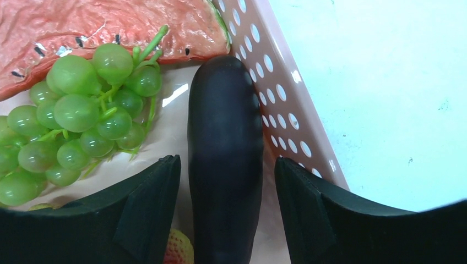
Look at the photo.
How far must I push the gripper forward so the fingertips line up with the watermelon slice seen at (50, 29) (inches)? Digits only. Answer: 1.8
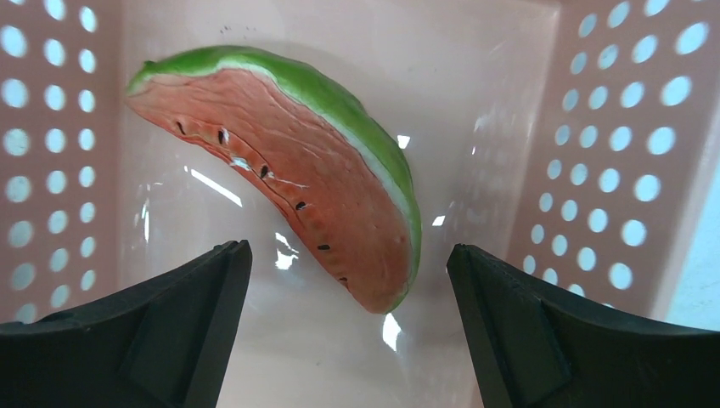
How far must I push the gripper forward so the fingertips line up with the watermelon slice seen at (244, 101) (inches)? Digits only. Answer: 1.2
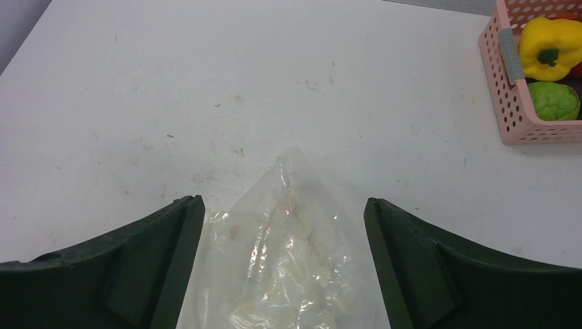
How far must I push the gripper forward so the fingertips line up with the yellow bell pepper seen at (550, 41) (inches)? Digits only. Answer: 10.2
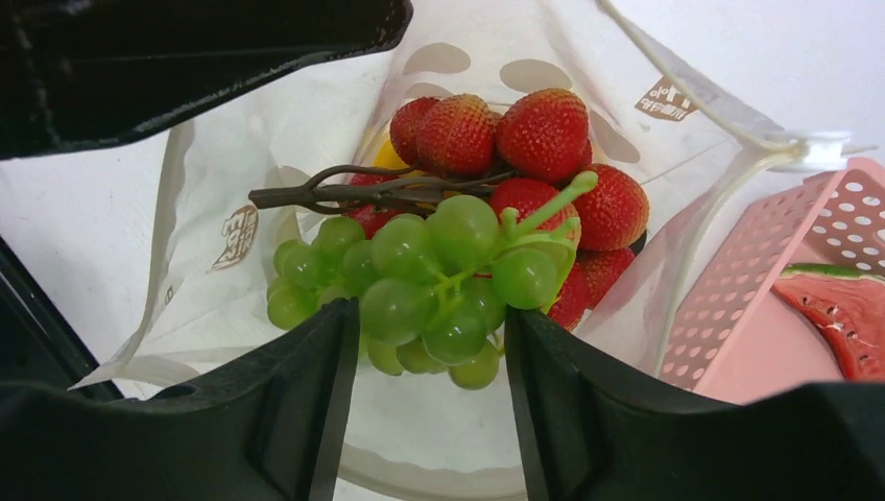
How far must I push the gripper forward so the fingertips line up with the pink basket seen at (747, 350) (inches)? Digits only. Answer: 3.2
